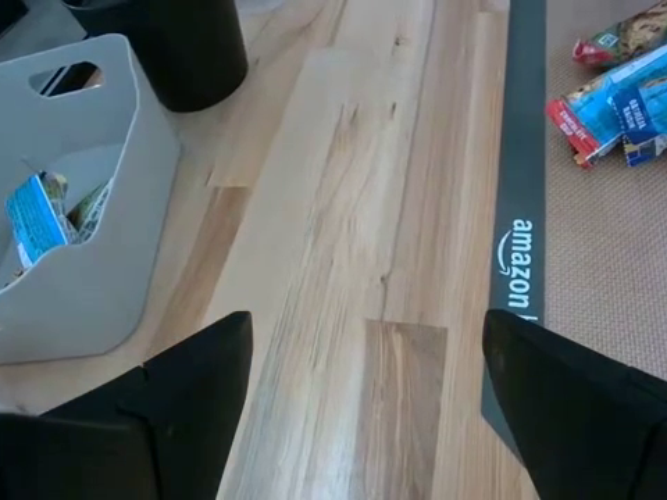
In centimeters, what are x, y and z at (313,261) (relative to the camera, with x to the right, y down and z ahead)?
(-1.2, 0.7, 25.7)

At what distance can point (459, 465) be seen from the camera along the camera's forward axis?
7.24 inches

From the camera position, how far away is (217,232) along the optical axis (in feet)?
0.94

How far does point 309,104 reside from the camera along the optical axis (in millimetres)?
335

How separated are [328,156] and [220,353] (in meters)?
0.23

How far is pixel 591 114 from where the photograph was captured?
0.777ft

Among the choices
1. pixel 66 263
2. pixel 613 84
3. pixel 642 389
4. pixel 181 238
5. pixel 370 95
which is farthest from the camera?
pixel 370 95

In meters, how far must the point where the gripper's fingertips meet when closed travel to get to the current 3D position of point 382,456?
0.11

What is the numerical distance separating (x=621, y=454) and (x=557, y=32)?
0.33 m

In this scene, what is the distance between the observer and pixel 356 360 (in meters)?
0.22

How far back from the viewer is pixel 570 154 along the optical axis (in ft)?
0.84

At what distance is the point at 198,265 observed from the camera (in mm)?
275

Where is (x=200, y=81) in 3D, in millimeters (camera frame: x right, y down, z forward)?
(-100, -127, 337)

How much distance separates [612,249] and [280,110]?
0.778 ft

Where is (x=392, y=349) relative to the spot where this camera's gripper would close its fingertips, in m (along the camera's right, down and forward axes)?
(0.019, 0.028, 0.108)

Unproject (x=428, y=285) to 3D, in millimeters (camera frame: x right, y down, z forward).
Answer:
(49, 18, 232)

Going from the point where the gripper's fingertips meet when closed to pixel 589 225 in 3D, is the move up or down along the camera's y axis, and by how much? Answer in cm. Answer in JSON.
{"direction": "up", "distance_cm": 3.3}

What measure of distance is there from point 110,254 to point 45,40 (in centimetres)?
304.5

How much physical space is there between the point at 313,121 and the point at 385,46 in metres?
0.09

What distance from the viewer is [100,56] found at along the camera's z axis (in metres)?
0.29

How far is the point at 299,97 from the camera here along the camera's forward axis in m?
0.34

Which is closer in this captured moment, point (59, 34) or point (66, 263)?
point (66, 263)

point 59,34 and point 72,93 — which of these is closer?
point 72,93

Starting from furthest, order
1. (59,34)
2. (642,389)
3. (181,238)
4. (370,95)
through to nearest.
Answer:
(59,34) > (370,95) > (181,238) > (642,389)

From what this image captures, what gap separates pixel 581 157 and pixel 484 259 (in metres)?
0.08

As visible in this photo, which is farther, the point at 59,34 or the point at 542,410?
the point at 59,34

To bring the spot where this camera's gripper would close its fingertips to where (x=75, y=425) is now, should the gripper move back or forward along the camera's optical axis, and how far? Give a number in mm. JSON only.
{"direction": "back", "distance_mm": 64}
